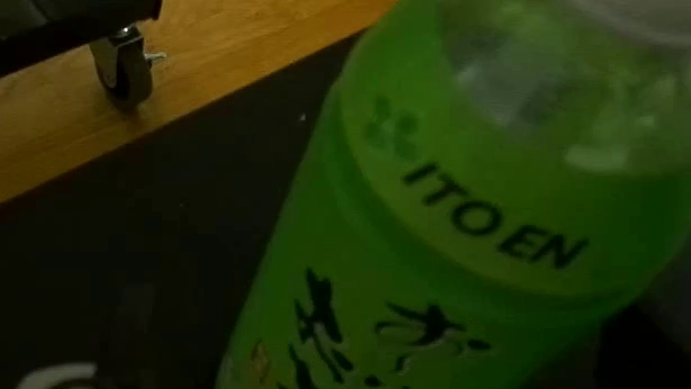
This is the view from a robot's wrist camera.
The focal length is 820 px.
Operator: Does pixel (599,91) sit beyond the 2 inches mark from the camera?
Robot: Yes.
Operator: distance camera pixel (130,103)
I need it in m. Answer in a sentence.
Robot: In this image, the depth of pixel (130,103) is roughly 0.865 metres.
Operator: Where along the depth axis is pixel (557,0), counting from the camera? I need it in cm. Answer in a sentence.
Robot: Relative to the camera, pixel (557,0) sits at a depth of 12.7 centimetres.
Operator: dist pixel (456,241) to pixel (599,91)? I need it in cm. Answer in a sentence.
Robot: The estimated distance from pixel (599,91) to pixel (456,241) is 3.1 centimetres.
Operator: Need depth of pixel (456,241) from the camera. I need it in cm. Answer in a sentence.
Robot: The z-distance from the camera to pixel (456,241) is 13.7 centimetres.
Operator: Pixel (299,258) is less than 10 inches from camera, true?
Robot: Yes.
